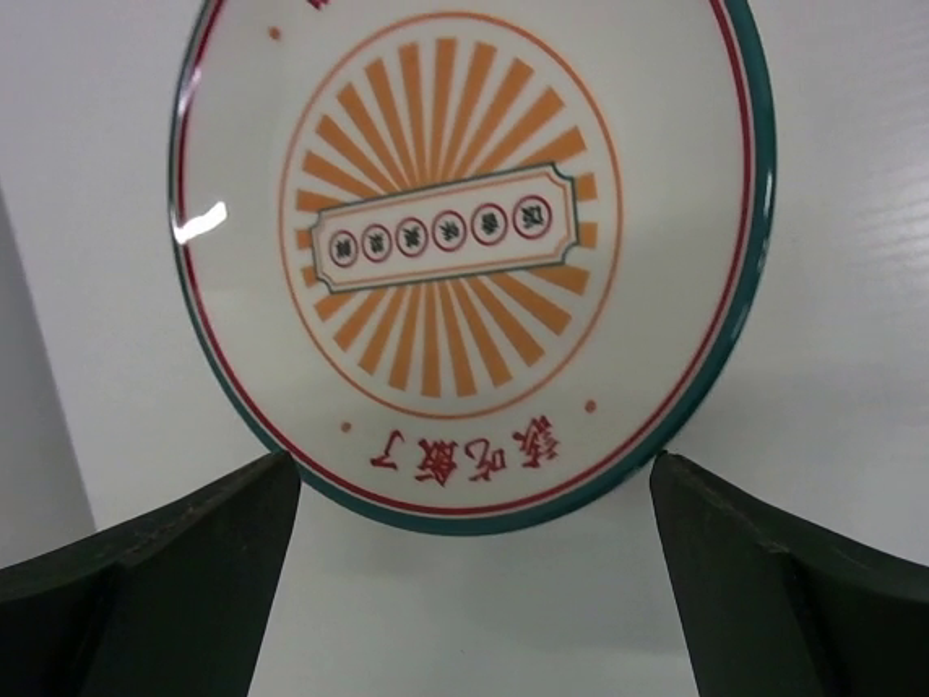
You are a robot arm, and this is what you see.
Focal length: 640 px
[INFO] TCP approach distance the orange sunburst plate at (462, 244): 80 mm
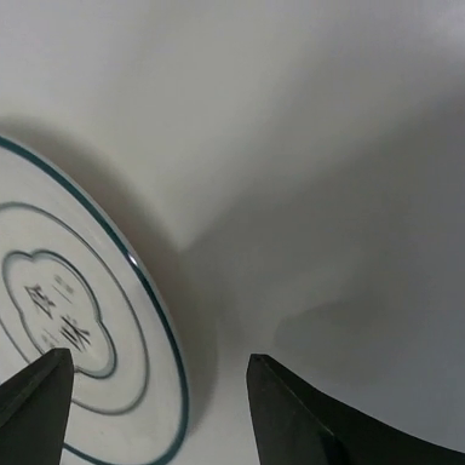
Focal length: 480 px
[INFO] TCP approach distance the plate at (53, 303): 74 mm
